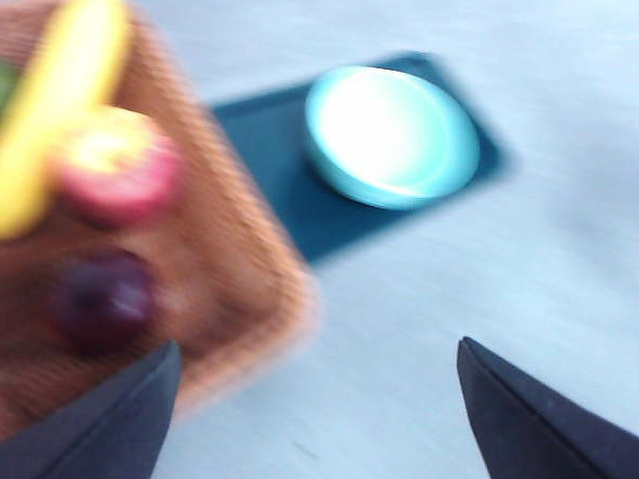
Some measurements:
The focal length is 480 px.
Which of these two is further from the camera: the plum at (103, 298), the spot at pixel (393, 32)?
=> the spot at pixel (393, 32)
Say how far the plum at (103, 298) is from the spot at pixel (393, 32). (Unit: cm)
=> approx. 41.0 centimeters
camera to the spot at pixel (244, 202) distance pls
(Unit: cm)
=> approx. 29.6 centimeters
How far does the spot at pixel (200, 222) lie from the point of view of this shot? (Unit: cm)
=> approx. 32.5 centimeters
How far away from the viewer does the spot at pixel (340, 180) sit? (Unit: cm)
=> approx. 36.6 centimeters
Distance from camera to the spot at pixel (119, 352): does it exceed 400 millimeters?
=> no
